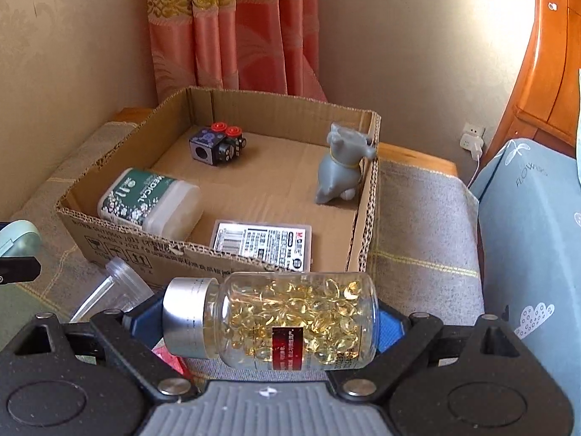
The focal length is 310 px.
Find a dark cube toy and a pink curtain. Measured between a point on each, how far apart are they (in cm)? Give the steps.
Dark cube toy: at (215, 145), depth ~ 34.2 cm
Pink curtain: at (232, 18), depth ~ 47.8 cm
Gap in the image plane ~ 28.1 cm
Depth gap = 47.8 - 34.2 = 13.6 cm
Total distance = sqrt(gap in the image plane**2 + depth gap**2) = sqrt(28.1**2 + 13.6**2) = 31.2 cm
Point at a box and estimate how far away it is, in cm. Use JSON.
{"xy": [131, 246], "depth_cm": 22.0}
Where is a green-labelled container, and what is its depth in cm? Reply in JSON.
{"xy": [148, 200], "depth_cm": 25.8}
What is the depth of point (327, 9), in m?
0.812
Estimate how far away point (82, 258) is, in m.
0.282
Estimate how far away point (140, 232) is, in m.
0.207
